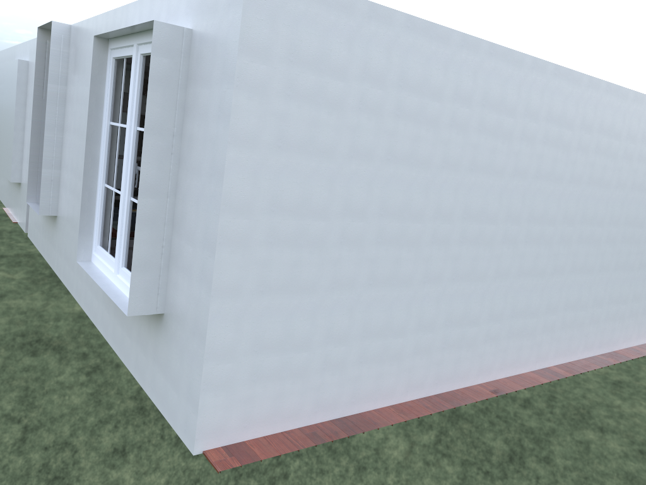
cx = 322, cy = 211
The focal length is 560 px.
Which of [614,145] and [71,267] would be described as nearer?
[614,145]

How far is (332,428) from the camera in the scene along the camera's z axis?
4066 mm

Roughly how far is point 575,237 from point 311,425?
11.3ft

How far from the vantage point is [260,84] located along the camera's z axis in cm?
334

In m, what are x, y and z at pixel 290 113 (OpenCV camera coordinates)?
(-0.20, -0.61, 3.50)

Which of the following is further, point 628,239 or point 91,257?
point 628,239

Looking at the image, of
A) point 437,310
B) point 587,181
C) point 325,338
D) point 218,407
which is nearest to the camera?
point 218,407

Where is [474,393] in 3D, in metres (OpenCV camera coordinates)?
(1.35, 1.63, 5.00)

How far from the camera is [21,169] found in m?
9.22

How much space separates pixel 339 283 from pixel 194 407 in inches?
49.7

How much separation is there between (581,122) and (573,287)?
174 cm

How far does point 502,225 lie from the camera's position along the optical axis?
16.4 feet

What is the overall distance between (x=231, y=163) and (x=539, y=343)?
4019 mm

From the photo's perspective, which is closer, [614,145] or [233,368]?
[233,368]

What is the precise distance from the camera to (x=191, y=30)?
3.74m

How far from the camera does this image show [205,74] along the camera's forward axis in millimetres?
3552

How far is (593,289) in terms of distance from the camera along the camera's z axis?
6193 mm

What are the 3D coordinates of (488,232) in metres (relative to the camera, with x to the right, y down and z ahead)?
(1.45, 0.18, 4.90)

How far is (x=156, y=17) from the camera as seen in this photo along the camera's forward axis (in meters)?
4.31

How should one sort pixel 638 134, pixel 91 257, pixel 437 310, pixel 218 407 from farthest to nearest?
pixel 638 134 > pixel 91 257 > pixel 437 310 > pixel 218 407

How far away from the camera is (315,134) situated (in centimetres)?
363

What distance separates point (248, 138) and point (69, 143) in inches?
160

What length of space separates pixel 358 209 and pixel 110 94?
8.16ft
